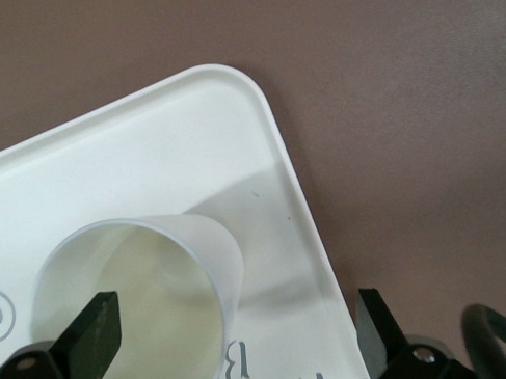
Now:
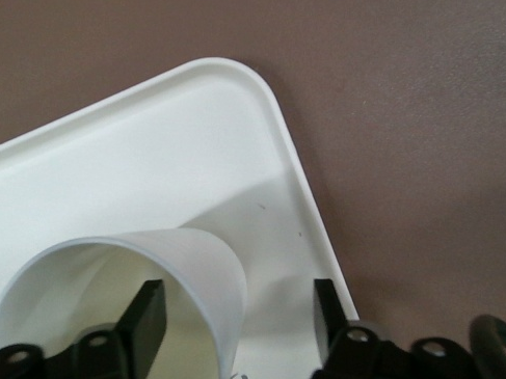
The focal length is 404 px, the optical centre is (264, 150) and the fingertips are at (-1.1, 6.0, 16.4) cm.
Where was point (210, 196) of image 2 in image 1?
[210, 186]
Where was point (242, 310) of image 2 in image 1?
[239, 284]
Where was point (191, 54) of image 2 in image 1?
[191, 61]
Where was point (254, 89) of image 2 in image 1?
[247, 92]
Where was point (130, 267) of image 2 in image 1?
[147, 243]
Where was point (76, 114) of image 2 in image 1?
[87, 116]
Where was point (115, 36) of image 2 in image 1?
[122, 45]
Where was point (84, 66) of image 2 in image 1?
[93, 72]
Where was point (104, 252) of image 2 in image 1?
[120, 235]
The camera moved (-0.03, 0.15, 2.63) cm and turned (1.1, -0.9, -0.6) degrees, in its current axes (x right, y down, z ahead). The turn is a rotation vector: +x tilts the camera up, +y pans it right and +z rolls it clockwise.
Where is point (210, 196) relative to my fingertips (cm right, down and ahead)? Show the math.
Same point in image 1: (210, 186)
Lens distortion: small
With the camera's turn undone = (210, 186) rotated by (-1.1, 0.9, 0.6) degrees = (216, 193)
Parallax in x = 216 − 210 = 6 px, too small to triangulate
Estimated depth ≈ 19.9 cm
Right of the camera = (x − centre x) × depth / focal length = (210 − 264) × 19.9 / 404 = -2.7 cm
Down from the camera = (y − centre y) × depth / focal length = (196 − 150) × 19.9 / 404 = 2.3 cm
From the fingertips = (right, down, depth) − fingertips = (-2.7, 2.3, 19.9) − (-1.1, 6.0, 16.4) = (-1.6, -3.7, 3.5) cm
Would the fingertips close on that exact spot? no
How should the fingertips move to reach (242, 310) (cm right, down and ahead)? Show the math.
Same point in image 1: (239, 284)
Lens distortion: small
With the camera's turn undone = (239, 284) rotated by (-1.1, 0.9, 0.6) degrees = (244, 292)
Parallax in y = 292 − 310 = -18 px
Pixels from centre = 292 − 150 = 142 px
Depth = (focal length × move down − pixels from centre × move ahead) / parallax = (404 × 0.15 − 142 × 2.63) / (-18) = (60.6 − 373.46) / (-18) = -312.86 / (-18) = 17.4 cm
Right of the camera = (x − centre x) × depth / focal length = (242 − 264) × 17.4 / 404 = -0.9 cm
Down from the camera = (y − centre y) × depth / focal length = (310 − 150) × 17.4 / 404 = 6.9 cm
From the fingertips = (right, down, depth) − fingertips = (-0.9, 6.9, 17.4) − (-1.1, 6.0, 16.4) = (0.2, 0.9, 1.0) cm
Would the fingertips close on that exact spot? maybe
